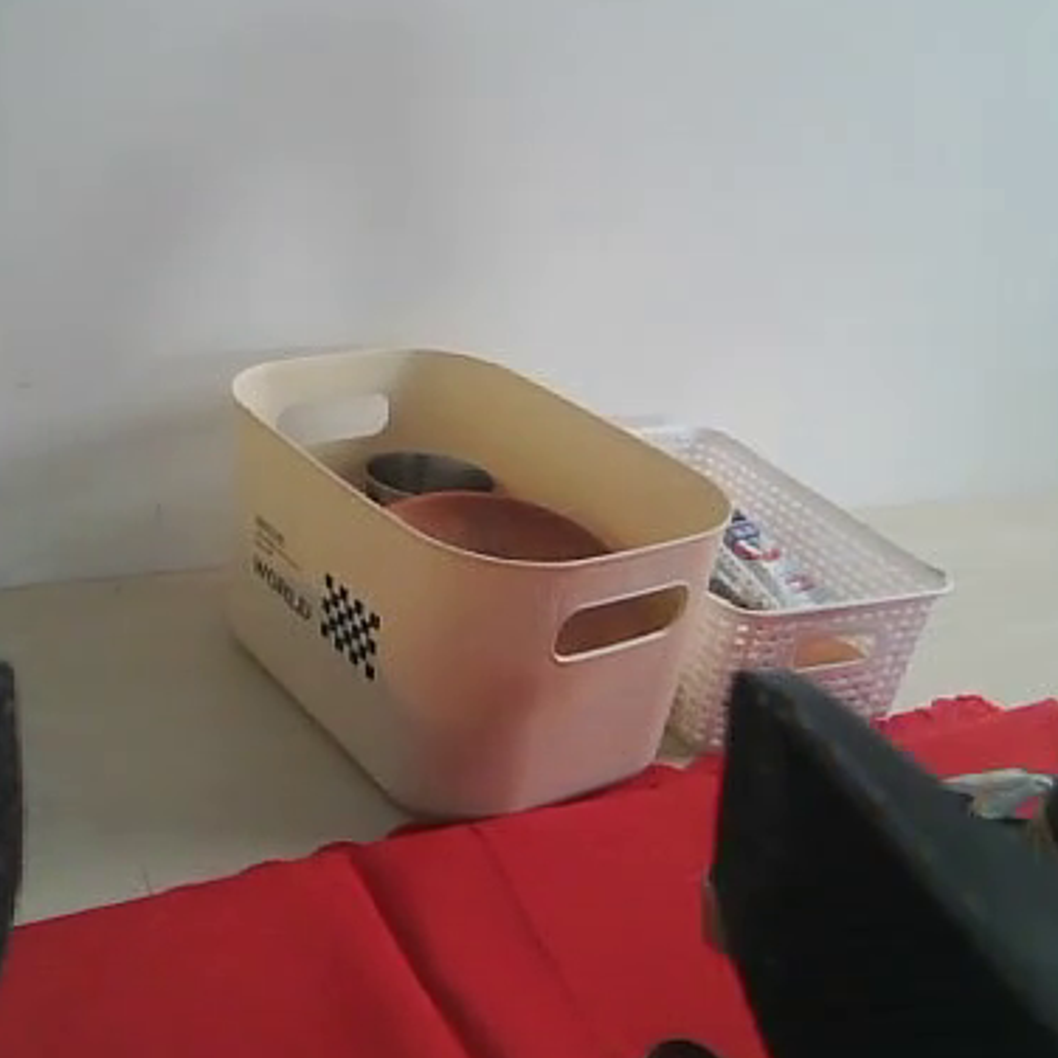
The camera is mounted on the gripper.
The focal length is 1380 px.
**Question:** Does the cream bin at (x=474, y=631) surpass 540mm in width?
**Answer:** no

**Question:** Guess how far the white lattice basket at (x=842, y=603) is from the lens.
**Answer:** Its depth is about 672mm.

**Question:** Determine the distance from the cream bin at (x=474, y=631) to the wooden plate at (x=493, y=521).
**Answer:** 133mm

